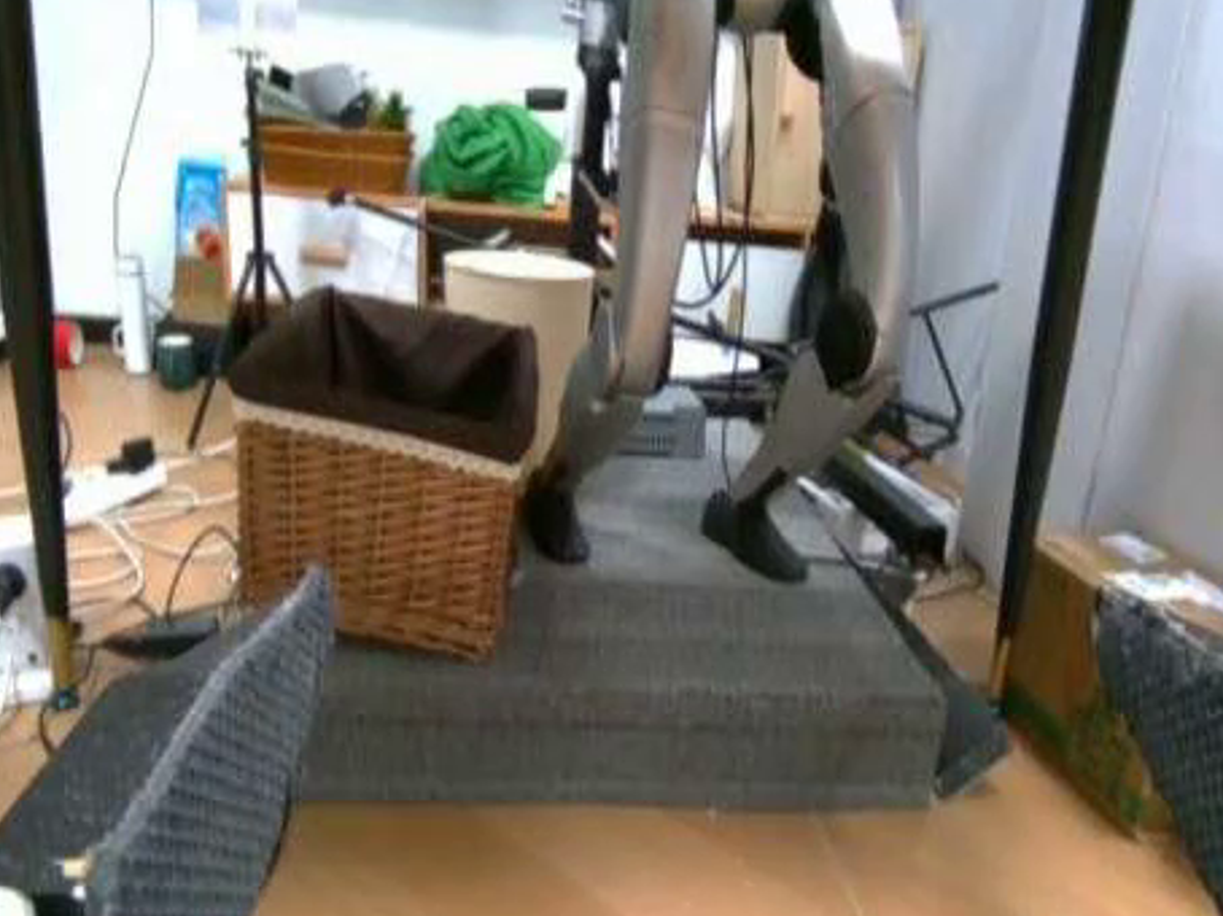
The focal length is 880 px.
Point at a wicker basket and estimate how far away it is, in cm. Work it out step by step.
Position in the image: (400, 515)
Edge pixels: (241, 505), (507, 562)
Span in pixels = √((507 − 241)² + (562 − 505)²) = 272 px
Physical span ≈ 29.1 cm
Distance from the camera = focal length × physical span / span in pixels = 880 × 29.1 / 272 = 94.1 cm
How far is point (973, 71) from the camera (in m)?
1.99
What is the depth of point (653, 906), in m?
0.89
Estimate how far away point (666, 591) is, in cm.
118.6
